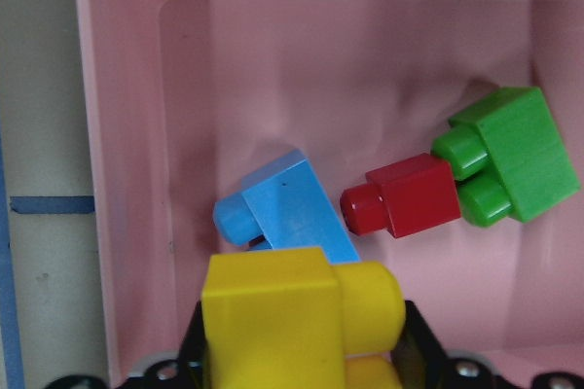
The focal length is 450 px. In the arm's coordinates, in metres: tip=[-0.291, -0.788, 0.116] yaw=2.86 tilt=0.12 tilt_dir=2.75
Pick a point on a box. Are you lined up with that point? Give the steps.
Box: pixel (243, 43)
Where the gripper would land: (310, 319)
Offset right in the picture ≈ -0.017 m
Offset up in the picture ≈ 0.109 m
Picture right, in the arm's axes = (cos(yaw), sin(yaw)) = (cos(2.86), sin(2.86)) = (-0.961, 0.278)
Picture up, in the arm's axes = (-sin(yaw), cos(yaw)) = (-0.278, -0.961)
Move = offset right · picture right + offset up · picture up = -0.017 · (-0.961, 0.278) + 0.109 · (-0.278, -0.961) = (-0.014, -0.109) m
Target = tip + move = (-0.291, -0.788) + (-0.014, -0.109) = (-0.305, -0.897) m
Distance to move = √((-0.014)² + (-0.109)²) = 0.110 m
Lined up (within 0.02 m)? 0.110 ≥ 0.02, so no
